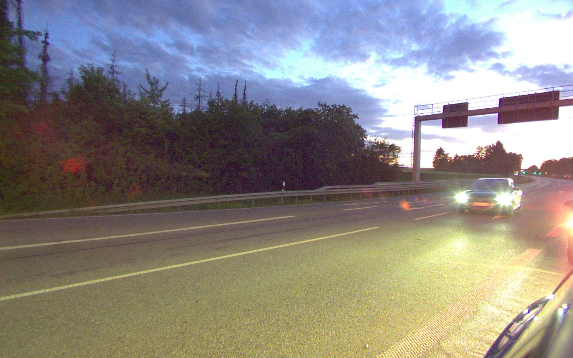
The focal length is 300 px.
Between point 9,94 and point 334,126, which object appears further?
point 334,126

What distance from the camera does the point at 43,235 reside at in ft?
24.7

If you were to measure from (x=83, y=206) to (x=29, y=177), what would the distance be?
311 cm

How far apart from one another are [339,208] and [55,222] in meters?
10.9

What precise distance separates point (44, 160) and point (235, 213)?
9962mm

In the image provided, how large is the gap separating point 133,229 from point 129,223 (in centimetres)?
119

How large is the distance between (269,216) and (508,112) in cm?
2584

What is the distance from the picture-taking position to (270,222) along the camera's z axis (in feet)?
32.4

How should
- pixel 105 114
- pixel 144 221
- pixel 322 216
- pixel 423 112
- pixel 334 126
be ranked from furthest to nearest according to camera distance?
1. pixel 423 112
2. pixel 334 126
3. pixel 105 114
4. pixel 322 216
5. pixel 144 221

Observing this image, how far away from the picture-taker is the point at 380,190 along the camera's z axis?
78.8ft

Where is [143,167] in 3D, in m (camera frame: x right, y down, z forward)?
(-9.55, -0.54, 20.36)

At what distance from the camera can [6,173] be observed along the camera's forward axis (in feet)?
43.7

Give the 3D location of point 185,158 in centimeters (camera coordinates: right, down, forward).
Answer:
(-623, -103, 1903)

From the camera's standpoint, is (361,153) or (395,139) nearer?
(361,153)

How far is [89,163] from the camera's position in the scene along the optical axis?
1550 cm

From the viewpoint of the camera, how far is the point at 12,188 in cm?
1396

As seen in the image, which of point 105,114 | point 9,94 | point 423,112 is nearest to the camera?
point 9,94

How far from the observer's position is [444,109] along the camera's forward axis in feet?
94.8

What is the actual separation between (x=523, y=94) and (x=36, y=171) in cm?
3389

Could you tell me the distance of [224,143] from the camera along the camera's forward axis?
1947 cm

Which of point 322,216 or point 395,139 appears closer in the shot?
point 322,216

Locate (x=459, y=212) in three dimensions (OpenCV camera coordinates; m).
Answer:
(7.18, 1.45, 12.01)

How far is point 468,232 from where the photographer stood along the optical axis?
7.84 m
